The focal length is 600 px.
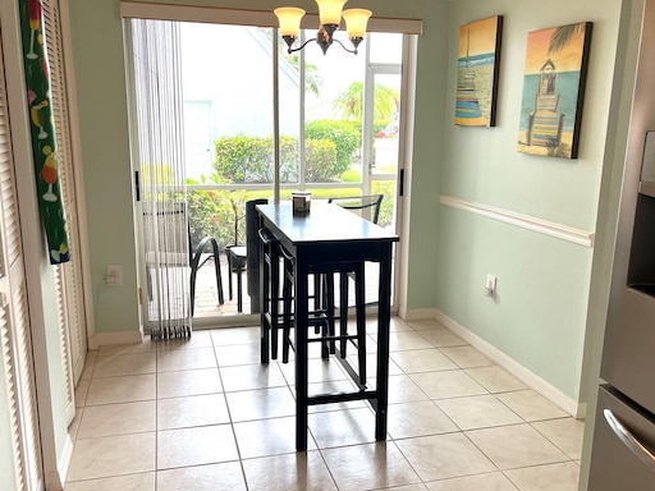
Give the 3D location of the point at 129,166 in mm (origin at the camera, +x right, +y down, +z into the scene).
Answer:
(-1210, -481, 3706)

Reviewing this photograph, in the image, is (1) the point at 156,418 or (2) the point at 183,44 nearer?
(1) the point at 156,418

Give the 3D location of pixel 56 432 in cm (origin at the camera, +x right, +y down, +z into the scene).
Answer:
(-106, 73, 236)

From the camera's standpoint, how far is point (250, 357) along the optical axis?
3.70m

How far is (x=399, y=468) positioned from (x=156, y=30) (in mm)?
2838

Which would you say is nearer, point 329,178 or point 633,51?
point 633,51

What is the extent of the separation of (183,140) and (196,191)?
1.21 feet

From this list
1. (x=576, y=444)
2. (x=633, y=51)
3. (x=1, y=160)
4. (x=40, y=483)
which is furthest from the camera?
(x=576, y=444)

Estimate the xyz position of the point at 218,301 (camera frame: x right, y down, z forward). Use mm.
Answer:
(-781, 398, 4302)

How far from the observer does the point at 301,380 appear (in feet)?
8.57

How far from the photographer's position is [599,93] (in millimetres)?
2717

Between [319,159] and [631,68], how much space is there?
2.79 meters

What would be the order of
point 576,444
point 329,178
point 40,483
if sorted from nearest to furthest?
point 40,483
point 576,444
point 329,178

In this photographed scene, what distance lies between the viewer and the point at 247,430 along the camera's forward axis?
2.81m

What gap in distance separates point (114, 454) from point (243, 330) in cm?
163

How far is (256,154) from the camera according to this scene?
4052mm

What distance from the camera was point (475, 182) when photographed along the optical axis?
3.82 metres

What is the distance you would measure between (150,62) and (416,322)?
2503mm

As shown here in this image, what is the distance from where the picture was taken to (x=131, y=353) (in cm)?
375

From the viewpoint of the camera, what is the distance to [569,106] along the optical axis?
287 cm

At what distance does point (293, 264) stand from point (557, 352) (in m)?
1.48

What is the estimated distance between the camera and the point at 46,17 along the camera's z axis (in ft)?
9.41

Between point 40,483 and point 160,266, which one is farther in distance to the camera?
point 160,266
